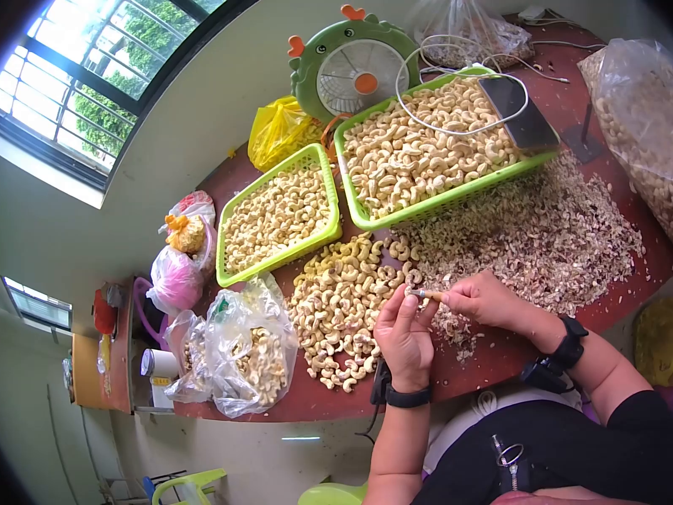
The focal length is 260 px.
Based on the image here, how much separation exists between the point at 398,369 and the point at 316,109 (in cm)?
47.2

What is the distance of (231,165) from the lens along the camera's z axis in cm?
90.7

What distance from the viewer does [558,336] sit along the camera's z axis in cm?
20.5

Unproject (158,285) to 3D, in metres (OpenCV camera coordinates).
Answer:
(-0.508, 0.085, 0.604)

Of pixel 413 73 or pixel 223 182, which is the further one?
pixel 223 182

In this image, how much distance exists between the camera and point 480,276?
27.1 cm

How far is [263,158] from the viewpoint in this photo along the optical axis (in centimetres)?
61.7

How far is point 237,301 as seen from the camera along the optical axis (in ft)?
1.303

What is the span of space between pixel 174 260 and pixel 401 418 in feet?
2.116

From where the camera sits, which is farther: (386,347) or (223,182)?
(223,182)

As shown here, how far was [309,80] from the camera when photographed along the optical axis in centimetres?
40.9

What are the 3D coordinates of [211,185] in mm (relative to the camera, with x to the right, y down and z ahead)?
(-503, -273, 935)

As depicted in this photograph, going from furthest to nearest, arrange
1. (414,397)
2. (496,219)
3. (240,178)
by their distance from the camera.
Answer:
(240,178) → (496,219) → (414,397)

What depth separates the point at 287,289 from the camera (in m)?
0.535

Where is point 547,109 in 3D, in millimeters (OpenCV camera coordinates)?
(425, -304, 336)

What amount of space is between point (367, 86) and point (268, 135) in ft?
0.907

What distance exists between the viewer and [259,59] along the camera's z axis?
1.834m

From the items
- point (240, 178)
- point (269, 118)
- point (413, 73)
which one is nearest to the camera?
point (413, 73)

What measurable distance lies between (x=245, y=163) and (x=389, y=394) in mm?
841

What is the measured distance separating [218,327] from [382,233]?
349mm

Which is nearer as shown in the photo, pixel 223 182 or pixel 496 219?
pixel 496 219

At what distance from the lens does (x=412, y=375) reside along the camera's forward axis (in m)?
0.285

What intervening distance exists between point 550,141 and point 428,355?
13.33 inches
